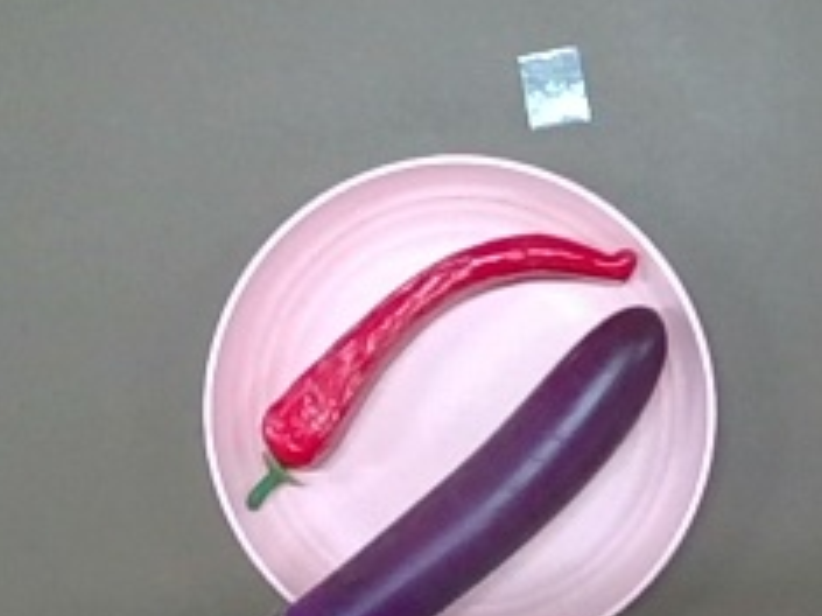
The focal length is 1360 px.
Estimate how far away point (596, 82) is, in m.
0.538
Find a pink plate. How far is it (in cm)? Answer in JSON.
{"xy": [386, 222], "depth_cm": 53.0}
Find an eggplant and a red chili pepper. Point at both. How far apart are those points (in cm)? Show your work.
Eggplant: at (582, 411), depth ≈ 49.3 cm
Red chili pepper: at (316, 404), depth ≈ 52.0 cm
Offset in the image plane ≈ 10.0 cm
Depth offset = 52.0 - 49.3 = 2.7 cm
Total distance = √(offset in the image plane² + depth offset²) = √(10.0² + 2.7²) = 10.4 cm
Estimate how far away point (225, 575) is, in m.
0.555
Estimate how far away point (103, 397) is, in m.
0.553
